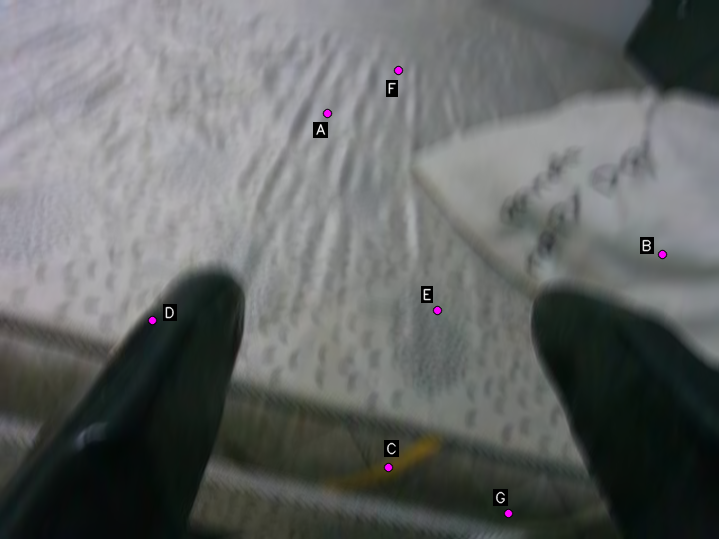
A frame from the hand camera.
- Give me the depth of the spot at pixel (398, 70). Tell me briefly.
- Around 73.6 cm.
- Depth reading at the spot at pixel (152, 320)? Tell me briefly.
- Depth: 7.4 cm.
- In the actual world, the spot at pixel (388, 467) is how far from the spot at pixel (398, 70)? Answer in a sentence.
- It's about 62.8 cm.
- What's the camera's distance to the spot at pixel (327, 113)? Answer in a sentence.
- It's 56.0 cm away.
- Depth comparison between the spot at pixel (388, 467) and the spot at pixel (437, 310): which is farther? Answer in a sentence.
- That's the spot at pixel (437, 310).
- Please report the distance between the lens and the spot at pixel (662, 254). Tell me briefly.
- About 32.3 cm.
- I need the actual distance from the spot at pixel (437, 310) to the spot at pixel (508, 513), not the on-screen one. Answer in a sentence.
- The distance is about 15.4 cm.
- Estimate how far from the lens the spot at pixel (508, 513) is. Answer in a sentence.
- It's about 31.6 cm away.
